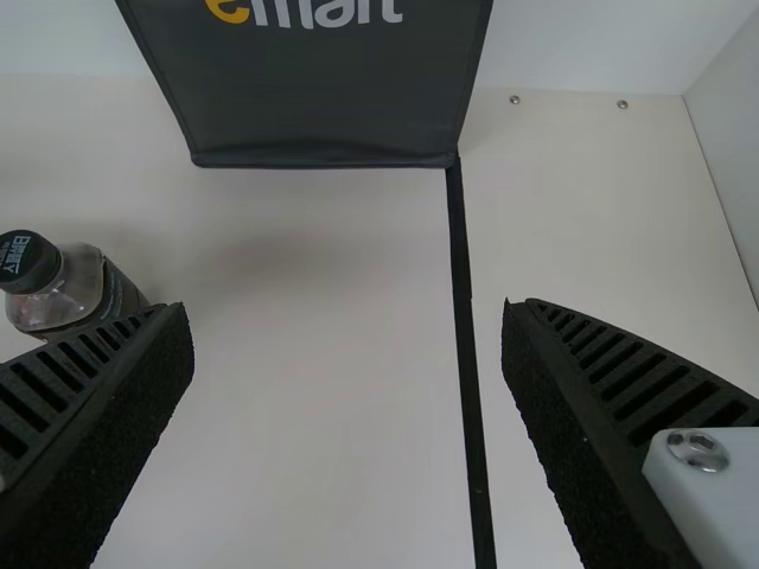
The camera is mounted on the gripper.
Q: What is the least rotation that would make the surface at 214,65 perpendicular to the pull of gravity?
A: Approx. 87 degrees
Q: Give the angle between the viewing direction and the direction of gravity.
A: Approx. 24 degrees
